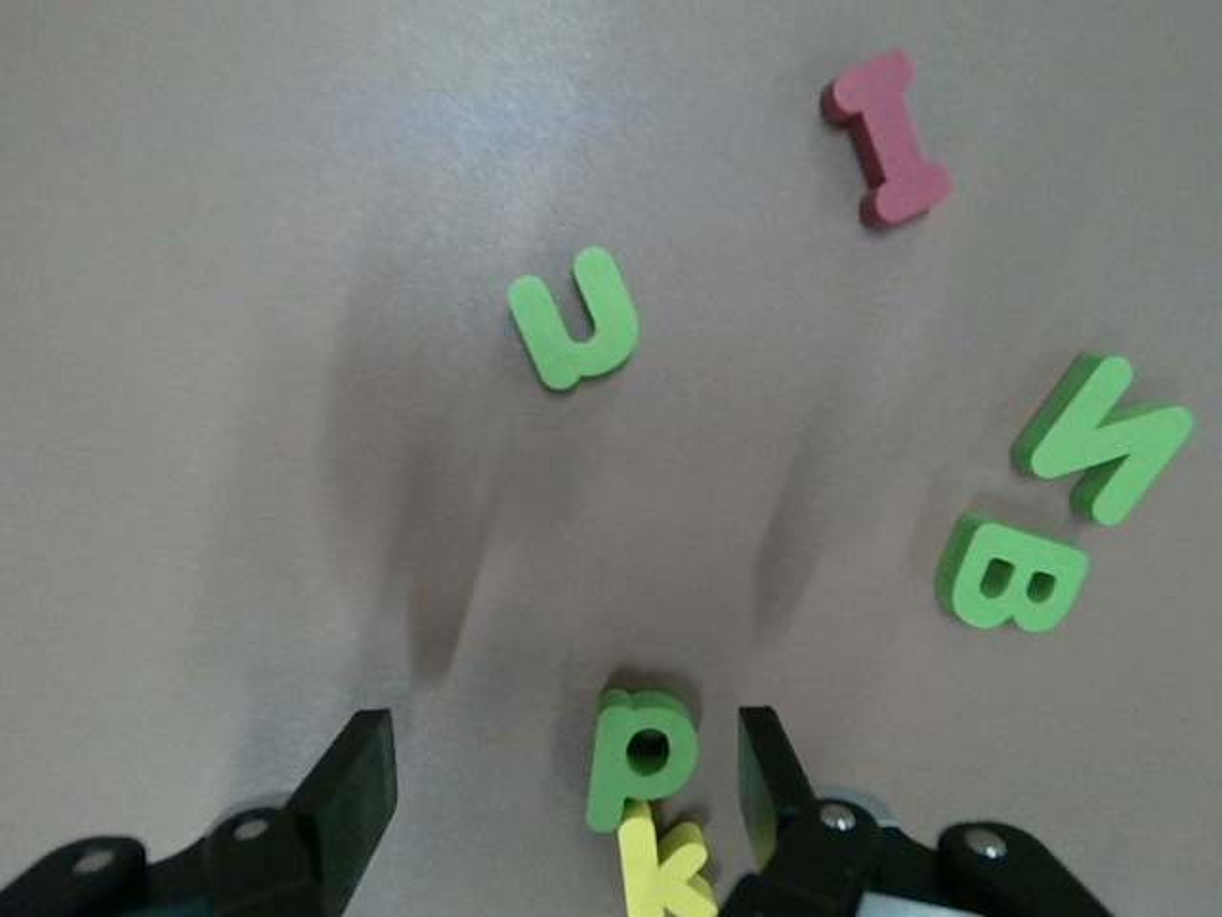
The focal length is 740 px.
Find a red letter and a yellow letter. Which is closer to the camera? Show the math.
Red letter: at (886, 140), depth ≈ 14.9 cm
Yellow letter: at (661, 872), depth ≈ 17.7 cm
Comparison: 14.9 < 17.7
Closer: red letter
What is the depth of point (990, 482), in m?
0.174
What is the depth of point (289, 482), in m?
0.158
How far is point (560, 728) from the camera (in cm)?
17.6
